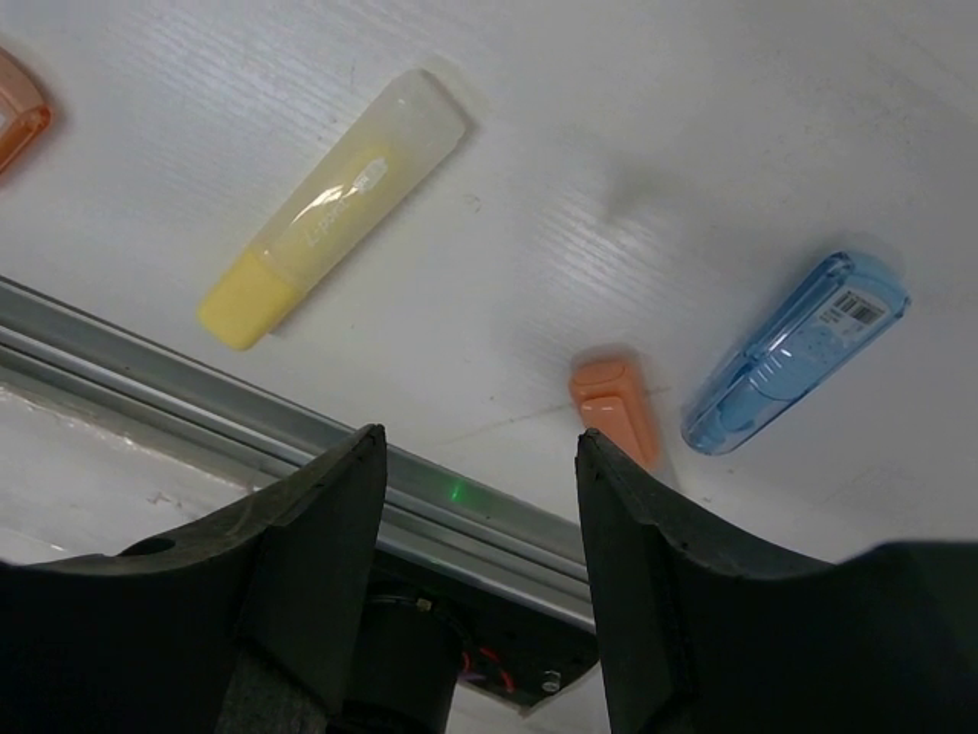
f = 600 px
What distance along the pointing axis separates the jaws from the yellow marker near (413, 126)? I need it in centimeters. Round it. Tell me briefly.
Roughly 7 cm.
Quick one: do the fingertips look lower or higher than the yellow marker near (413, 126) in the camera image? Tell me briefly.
In the camera image, the fingertips appear lower than the yellow marker near (413, 126).
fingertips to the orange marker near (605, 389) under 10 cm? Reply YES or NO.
YES
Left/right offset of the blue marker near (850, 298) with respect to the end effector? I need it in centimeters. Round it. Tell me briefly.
Best guess: 10 cm right.
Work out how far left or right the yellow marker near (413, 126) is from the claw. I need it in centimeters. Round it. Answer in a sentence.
I'd say 2 cm left.
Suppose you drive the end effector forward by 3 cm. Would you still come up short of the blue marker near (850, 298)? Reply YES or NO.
YES
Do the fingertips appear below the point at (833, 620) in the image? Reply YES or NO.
NO.
